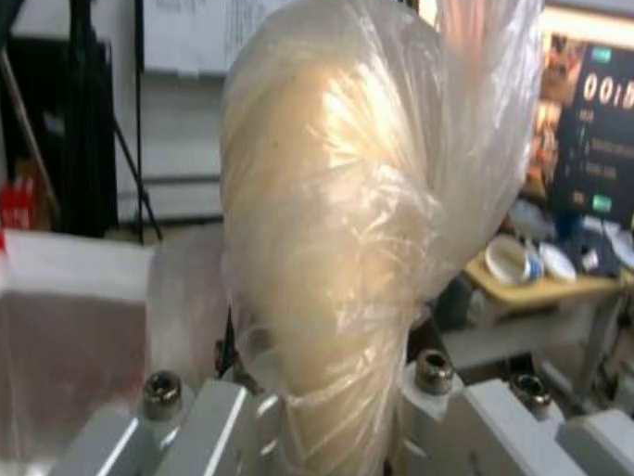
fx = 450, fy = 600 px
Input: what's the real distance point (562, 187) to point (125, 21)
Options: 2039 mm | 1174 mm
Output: 2039 mm
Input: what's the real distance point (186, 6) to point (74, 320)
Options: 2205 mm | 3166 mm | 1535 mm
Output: 2205 mm
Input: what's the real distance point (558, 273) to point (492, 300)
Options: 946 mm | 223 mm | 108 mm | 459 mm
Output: 223 mm
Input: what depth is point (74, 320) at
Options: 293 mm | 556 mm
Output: 293 mm
